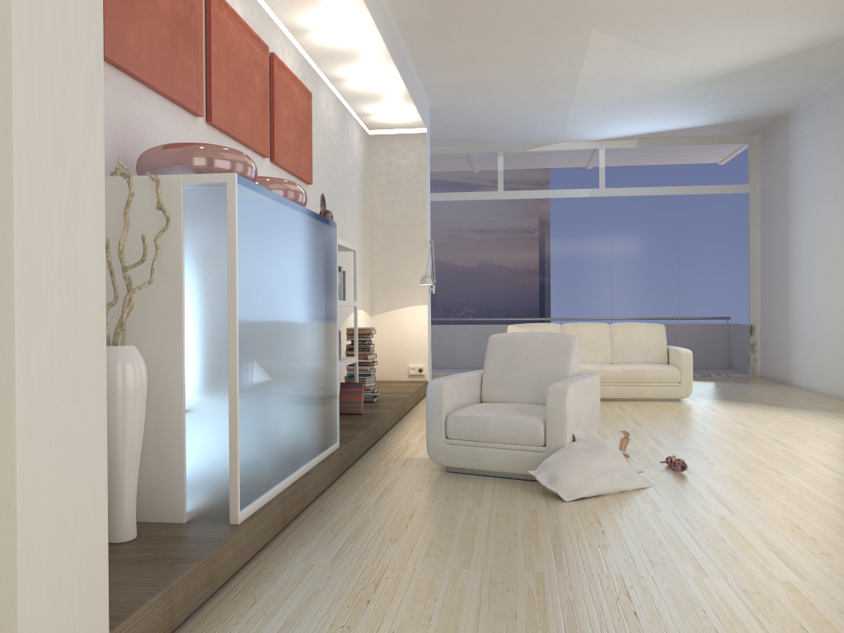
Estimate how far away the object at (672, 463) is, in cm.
462.1
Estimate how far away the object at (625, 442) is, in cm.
510.0
